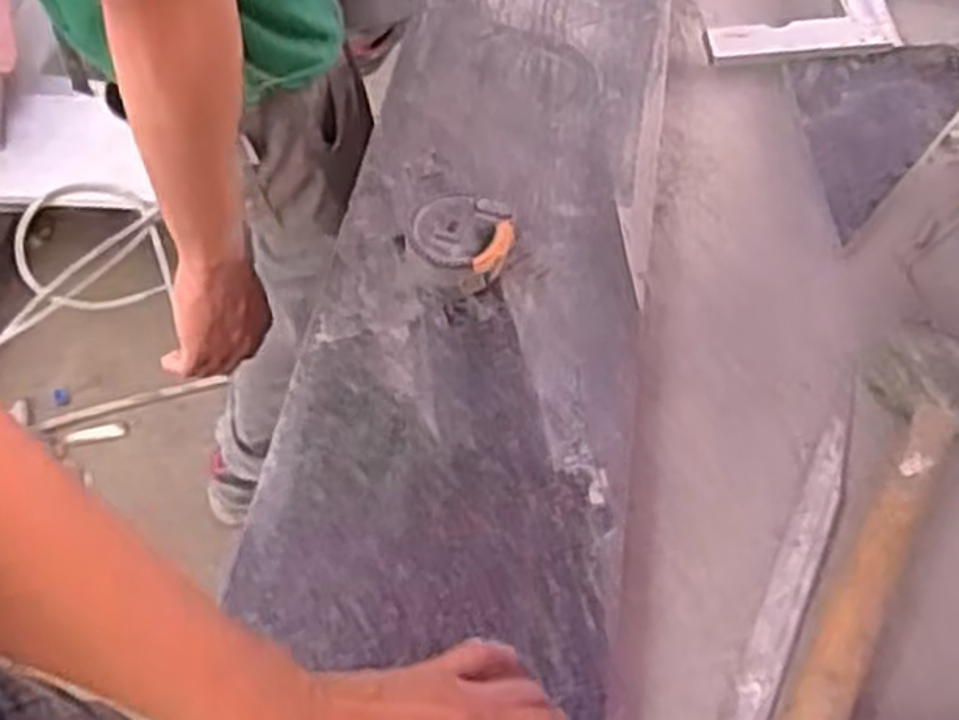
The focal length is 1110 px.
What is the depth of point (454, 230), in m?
0.743
